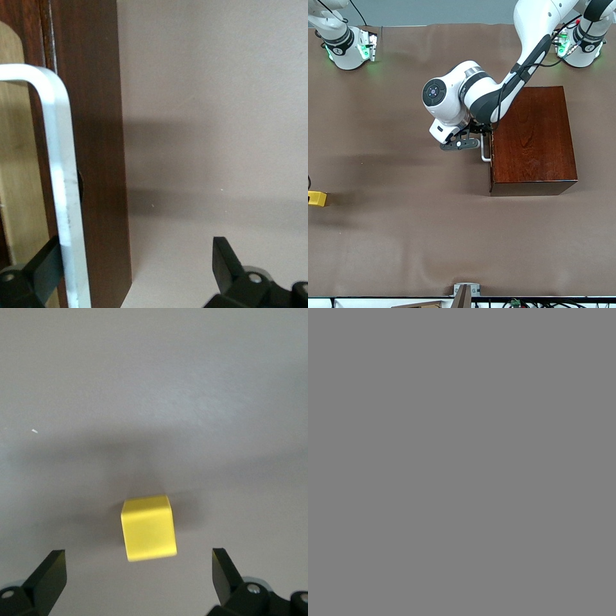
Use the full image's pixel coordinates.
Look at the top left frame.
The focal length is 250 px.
How far is the white handle at column 67, row 205 displaced vertically from the end effector's aim, in the end effector frame?
A. down: 4.1 cm
B. up: 4.1 cm
B.
Can you see if the white handle at column 67, row 205 is left of the fingertips?
A. Yes
B. No
A.
